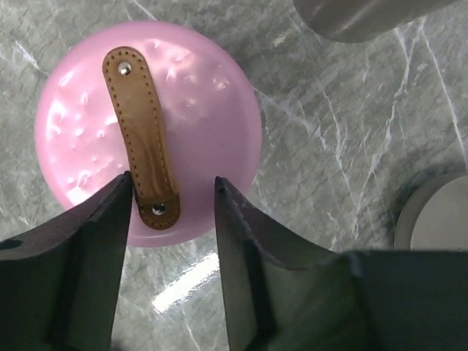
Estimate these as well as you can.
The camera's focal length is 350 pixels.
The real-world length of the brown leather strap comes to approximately eight centimetres.
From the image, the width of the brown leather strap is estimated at two centimetres.
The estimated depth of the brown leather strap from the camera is fifteen centimetres.
